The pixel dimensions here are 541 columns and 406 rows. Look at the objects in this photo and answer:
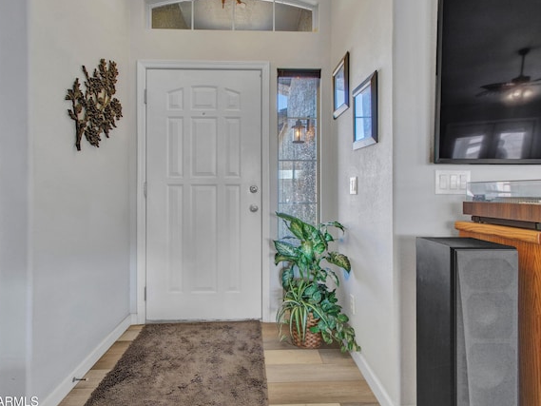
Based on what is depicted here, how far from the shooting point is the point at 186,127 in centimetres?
261

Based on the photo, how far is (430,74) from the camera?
147cm

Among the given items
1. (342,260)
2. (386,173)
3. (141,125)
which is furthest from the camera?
(141,125)

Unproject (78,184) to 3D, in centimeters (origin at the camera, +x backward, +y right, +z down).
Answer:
(-184, -105, -10)

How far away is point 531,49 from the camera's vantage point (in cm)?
139

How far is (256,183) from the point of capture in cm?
262

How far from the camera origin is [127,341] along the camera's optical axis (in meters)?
2.32

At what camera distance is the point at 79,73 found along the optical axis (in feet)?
6.07

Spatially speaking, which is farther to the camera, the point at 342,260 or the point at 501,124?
the point at 342,260

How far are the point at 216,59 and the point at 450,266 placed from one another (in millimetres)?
2238

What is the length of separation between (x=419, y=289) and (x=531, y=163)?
753 millimetres

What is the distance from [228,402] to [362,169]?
1377mm

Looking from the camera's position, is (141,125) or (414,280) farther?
(141,125)

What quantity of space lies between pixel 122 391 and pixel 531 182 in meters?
1.99

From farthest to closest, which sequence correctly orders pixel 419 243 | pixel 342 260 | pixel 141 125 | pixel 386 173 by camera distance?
pixel 141 125
pixel 342 260
pixel 386 173
pixel 419 243

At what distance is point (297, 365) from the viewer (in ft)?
6.57

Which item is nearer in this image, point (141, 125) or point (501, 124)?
point (501, 124)

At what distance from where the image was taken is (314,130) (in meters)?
2.70

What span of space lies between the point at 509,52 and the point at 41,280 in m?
2.23

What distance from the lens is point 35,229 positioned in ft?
4.83

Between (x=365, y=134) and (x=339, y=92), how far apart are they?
658mm

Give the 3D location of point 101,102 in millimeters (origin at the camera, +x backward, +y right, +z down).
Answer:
(-2084, -1056, -630)

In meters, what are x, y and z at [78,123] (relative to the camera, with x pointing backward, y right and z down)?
(-1.81, -1.04, -0.43)
